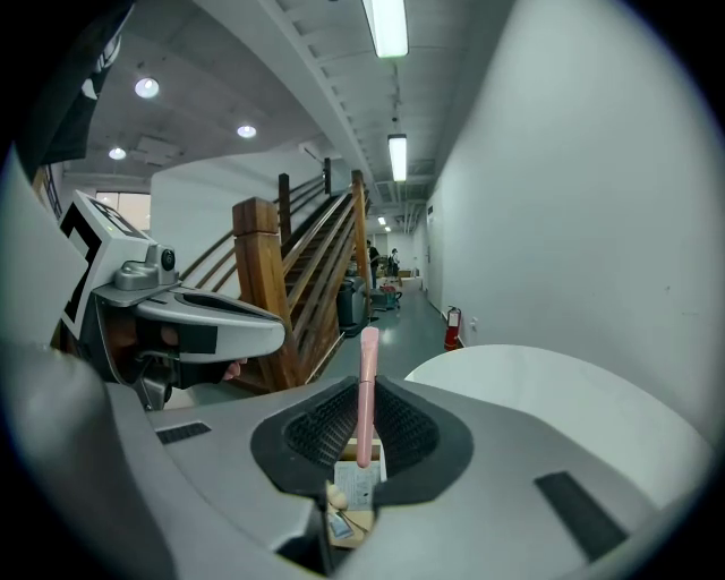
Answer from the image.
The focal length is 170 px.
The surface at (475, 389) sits 0.29 metres from the camera.
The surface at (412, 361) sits 1.65 metres from the camera.
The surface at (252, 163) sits 2.00 metres from the camera.
